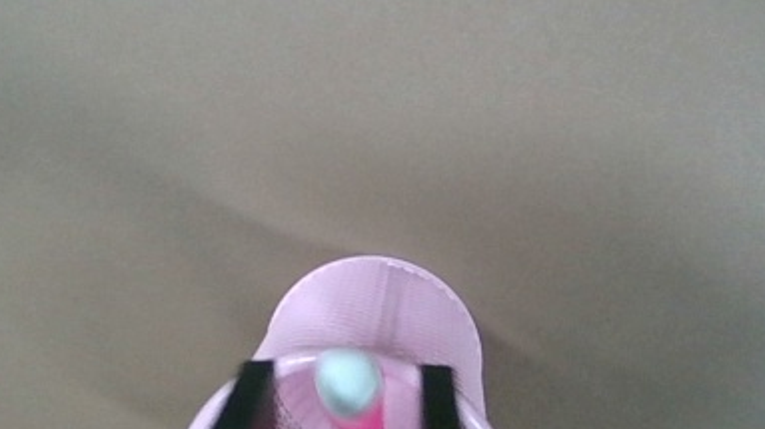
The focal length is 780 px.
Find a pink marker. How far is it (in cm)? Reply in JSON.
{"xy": [350, 376], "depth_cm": 19.7}
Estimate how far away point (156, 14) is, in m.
0.276
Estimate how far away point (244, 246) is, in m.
0.286
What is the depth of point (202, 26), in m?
0.275
